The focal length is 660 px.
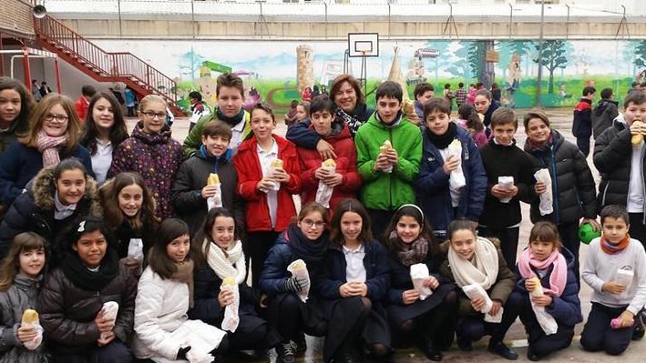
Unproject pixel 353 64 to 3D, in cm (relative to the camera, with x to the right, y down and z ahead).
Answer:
(149, -582, 3299)

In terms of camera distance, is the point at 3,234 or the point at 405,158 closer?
the point at 3,234

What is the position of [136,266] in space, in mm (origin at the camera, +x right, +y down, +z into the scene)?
(-1350, 613, 4778)

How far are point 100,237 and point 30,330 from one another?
2.31 ft

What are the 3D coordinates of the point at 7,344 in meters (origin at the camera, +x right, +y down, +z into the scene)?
(-1.98, 1.03, 4.15)

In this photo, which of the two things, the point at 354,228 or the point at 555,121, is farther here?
the point at 555,121

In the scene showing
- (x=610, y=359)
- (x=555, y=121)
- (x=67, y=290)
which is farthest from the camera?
(x=555, y=121)

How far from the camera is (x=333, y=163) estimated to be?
17.4 feet

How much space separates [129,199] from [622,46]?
36515mm

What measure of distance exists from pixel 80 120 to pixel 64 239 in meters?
1.09

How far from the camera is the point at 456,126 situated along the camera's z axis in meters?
5.60

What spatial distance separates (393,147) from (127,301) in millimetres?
2376

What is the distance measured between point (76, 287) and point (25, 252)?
0.39 meters

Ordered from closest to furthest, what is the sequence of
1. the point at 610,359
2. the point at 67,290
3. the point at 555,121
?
the point at 67,290, the point at 610,359, the point at 555,121

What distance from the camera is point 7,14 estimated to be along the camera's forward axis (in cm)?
2324

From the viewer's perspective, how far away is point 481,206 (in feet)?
18.2

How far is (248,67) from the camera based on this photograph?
32.1m

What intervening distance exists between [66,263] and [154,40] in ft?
92.8

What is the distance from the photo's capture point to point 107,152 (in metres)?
5.25

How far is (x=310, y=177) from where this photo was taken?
5.49m

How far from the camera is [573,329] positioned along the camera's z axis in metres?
5.31

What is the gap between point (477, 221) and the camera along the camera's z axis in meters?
5.72

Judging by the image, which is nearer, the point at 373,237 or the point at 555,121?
the point at 373,237
